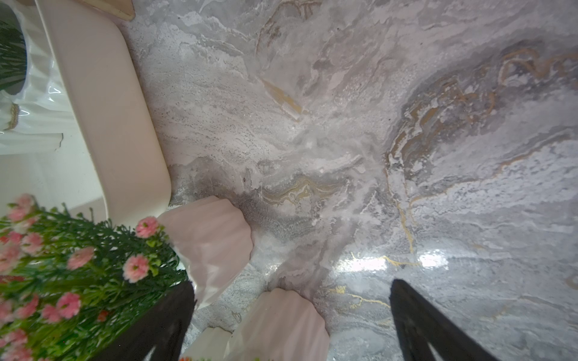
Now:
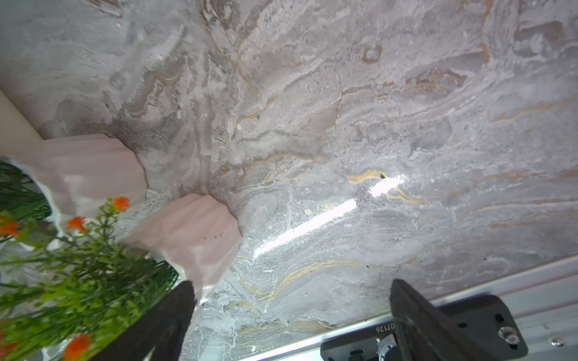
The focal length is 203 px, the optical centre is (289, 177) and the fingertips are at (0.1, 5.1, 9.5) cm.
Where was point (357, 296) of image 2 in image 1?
out of view
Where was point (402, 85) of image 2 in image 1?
out of view
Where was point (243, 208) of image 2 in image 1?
[340, 331]
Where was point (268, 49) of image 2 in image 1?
[448, 218]
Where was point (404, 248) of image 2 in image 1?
out of view
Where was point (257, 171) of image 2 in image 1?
[375, 309]
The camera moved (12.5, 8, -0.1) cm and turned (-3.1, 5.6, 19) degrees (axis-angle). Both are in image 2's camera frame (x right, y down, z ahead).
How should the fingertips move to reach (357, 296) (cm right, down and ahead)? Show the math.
Same point in image 1: out of view, so can't triangulate
Estimated depth ≈ 22.6 cm
Right of the camera ≈ 7.6 cm
Down from the camera ≈ 12.4 cm
Offset = (right, down, depth) - fingertips = (7.6, 12.4, 22.6) - (0.1, 5.1, 9.5) = (7.5, 7.3, 13.1) cm
Between the fingers? no
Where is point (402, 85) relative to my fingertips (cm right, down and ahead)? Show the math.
Same point in image 1: out of view, so can't triangulate
Estimated depth ≈ 15.8 cm
Right of the camera ≈ 8.8 cm
Down from the camera ≈ -6.6 cm
Offset = (right, down, depth) - fingertips = (8.8, -6.6, 15.8) - (0.1, 5.1, 9.5) = (8.7, -11.7, 6.3) cm
Between the fingers? no
